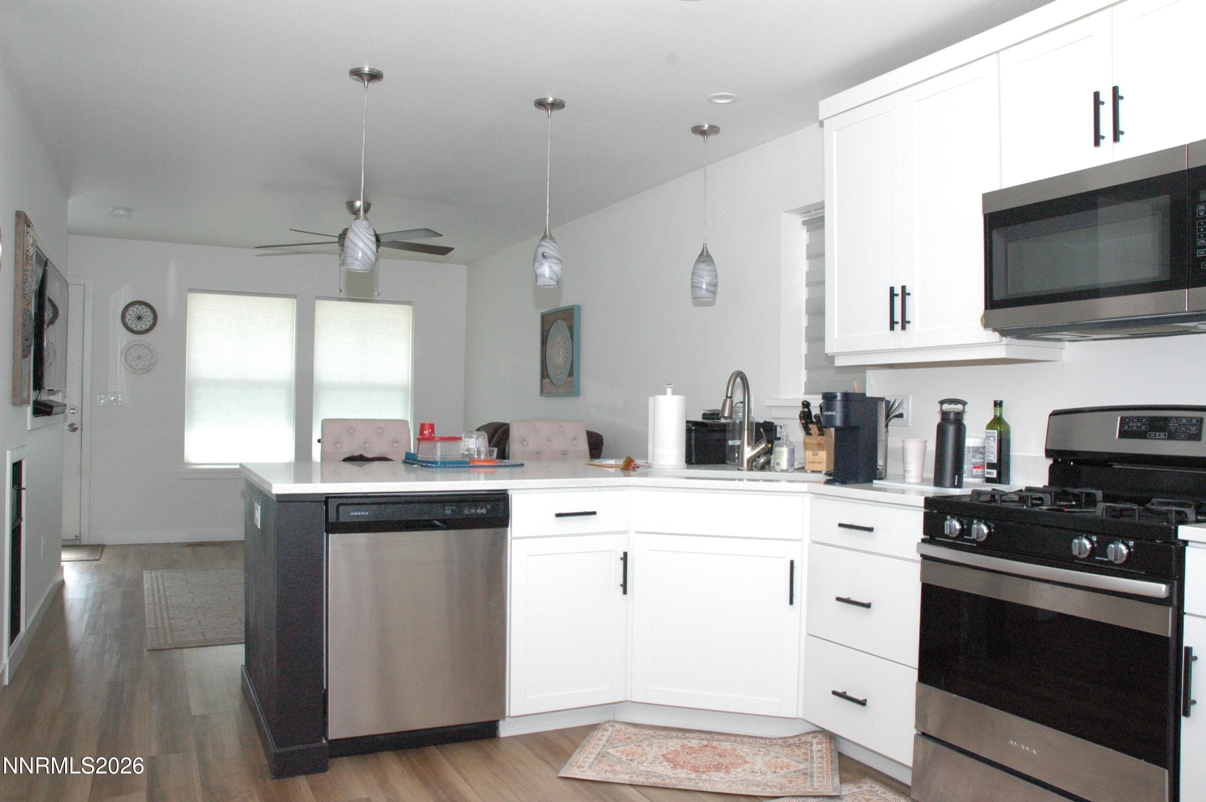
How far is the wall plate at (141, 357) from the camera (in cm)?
719.7
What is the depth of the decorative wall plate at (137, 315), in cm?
719.7
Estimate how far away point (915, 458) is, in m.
3.048
